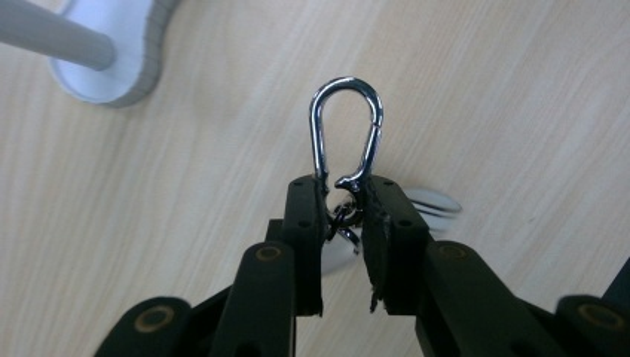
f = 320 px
Measure the silver carabiner at (345, 125) to the spot at (522, 220), straight line. Measure in inches.
4.6

What's the length of the vector from the spot at (424, 165) to the spot at (335, 149)? Measure in inches.
2.1

what is distance of the silver carabiner at (345, 125) to the camera
Measure in inches.
7.4

Between the spot at (385, 258) and the spot at (335, 149), which is nearer the lens?
spot at (385, 258)

What's the camera's distance to the spot at (208, 222)? Measure in inches.
7.9

